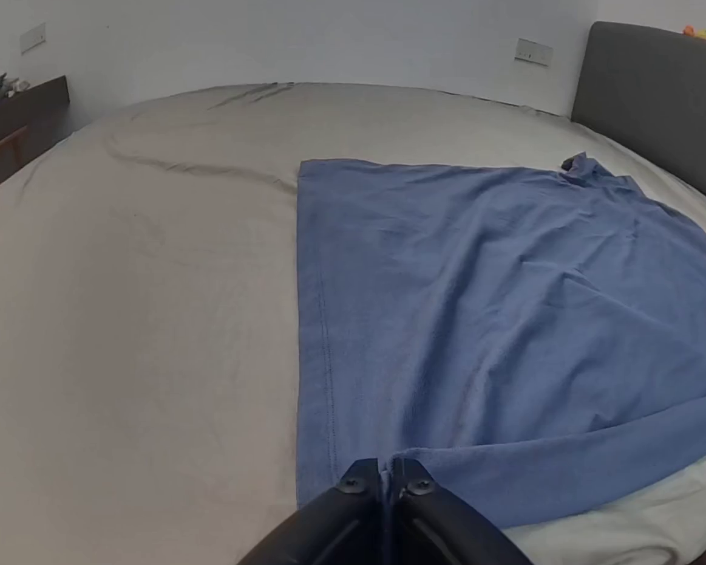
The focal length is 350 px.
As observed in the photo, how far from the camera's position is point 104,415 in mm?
173

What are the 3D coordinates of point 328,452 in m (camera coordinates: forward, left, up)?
(0.165, 0.014, -0.088)

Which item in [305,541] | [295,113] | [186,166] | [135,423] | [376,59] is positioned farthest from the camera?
[376,59]

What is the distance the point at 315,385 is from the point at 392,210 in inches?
8.95

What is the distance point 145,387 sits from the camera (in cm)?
19.2

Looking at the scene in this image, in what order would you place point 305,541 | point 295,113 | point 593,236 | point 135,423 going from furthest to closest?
point 295,113 → point 593,236 → point 135,423 → point 305,541

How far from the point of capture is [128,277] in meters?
0.277

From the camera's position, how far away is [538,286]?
0.260 metres

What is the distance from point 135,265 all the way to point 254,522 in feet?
0.840

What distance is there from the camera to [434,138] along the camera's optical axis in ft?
2.038

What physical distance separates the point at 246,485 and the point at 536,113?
1498 mm

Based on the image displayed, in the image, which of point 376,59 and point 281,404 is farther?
point 376,59

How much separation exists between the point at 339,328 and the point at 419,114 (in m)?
0.755

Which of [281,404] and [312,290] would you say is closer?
[281,404]

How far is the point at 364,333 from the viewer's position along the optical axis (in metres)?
0.232

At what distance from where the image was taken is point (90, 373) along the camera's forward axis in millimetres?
196

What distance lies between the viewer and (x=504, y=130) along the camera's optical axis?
0.772 m

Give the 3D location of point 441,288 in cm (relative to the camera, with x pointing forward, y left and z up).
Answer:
(25.9, -6.7, -0.4)

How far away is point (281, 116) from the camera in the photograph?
73.5 centimetres

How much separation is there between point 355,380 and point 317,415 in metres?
0.033

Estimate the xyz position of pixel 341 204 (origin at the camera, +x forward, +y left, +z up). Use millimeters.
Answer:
(372, 13, 85)

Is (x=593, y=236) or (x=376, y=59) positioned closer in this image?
(x=593, y=236)

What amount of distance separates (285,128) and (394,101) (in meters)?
0.434
